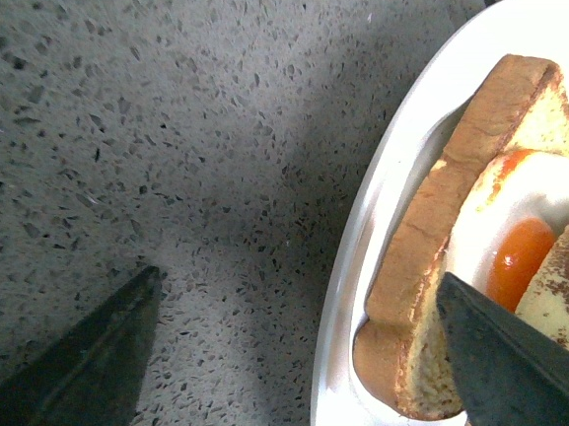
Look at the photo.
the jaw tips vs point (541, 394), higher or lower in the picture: higher
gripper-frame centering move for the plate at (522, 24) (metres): right 0.077 / up 0.056
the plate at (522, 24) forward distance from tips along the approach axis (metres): 0.063
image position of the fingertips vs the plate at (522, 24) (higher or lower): lower
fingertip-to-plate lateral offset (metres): right 0.077
